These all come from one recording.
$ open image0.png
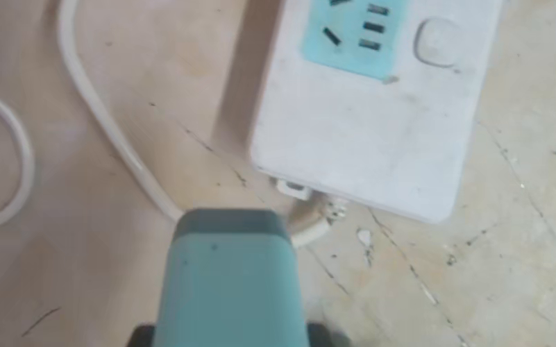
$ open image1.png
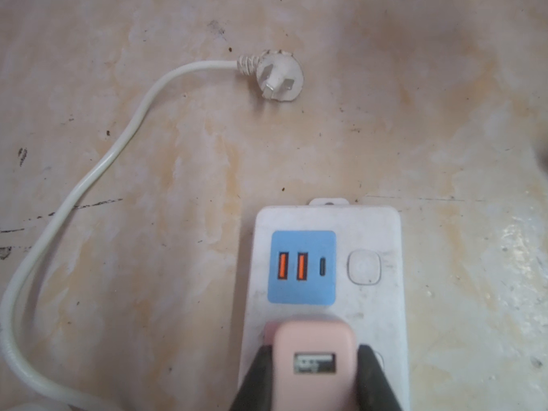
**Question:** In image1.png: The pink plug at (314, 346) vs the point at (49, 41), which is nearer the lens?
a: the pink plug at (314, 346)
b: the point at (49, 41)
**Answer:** a

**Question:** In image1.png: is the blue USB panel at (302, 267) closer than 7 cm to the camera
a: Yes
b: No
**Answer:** b

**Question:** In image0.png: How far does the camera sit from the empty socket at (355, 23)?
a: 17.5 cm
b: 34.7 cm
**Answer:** a

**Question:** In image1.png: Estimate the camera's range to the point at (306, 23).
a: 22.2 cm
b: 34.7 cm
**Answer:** a

